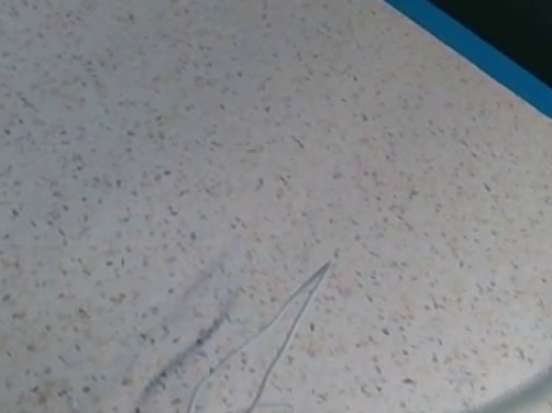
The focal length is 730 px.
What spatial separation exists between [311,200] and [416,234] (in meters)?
0.057

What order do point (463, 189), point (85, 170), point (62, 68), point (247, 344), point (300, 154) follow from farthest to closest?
point (463, 189), point (300, 154), point (62, 68), point (85, 170), point (247, 344)

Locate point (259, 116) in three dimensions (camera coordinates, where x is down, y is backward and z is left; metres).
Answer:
(-0.044, -0.362, 0.008)

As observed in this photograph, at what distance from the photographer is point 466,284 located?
1.128 feet

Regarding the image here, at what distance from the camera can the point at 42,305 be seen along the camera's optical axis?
0.239 m

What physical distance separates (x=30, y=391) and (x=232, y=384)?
0.224 feet

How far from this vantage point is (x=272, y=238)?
12.12 inches

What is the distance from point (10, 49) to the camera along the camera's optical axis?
1.040 feet

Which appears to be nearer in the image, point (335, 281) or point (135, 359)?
point (135, 359)

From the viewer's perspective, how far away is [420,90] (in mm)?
452

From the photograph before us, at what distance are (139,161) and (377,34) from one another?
0.758ft

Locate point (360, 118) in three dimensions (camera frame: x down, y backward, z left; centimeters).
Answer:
(-4.7, -40.1, -4.6)

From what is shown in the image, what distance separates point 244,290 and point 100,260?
56 millimetres

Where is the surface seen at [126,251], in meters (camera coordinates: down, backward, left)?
(0.017, -0.269, 0.056)

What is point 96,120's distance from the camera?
31.0cm

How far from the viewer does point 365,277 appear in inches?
12.48

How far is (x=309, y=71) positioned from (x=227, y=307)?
0.183 meters

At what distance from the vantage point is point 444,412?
0.283 metres

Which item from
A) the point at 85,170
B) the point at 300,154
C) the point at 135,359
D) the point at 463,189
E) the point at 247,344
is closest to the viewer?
the point at 135,359

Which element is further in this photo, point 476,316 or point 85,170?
point 476,316

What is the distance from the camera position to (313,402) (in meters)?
0.259

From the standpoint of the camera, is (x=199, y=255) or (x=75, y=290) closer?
(x=75, y=290)

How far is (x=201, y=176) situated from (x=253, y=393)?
10.3cm
